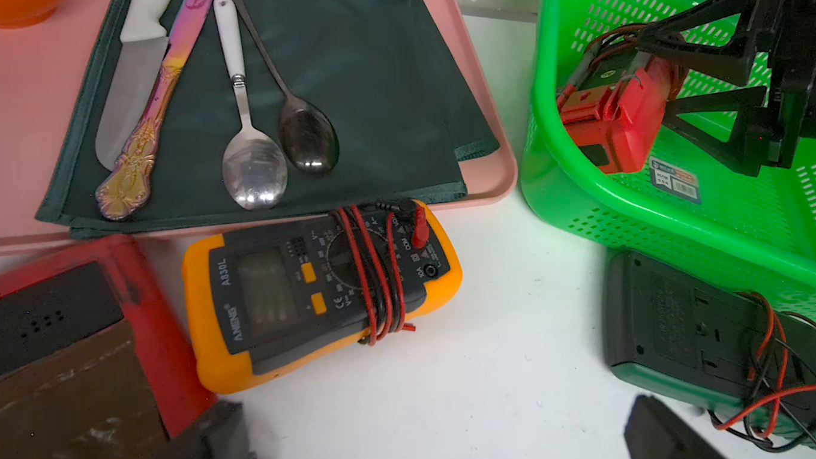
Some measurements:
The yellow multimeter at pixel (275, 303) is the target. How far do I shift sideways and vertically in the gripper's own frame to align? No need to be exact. Left by 79 mm; down by 47 mm.
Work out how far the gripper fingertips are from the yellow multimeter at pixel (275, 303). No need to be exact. Approximately 127 mm.
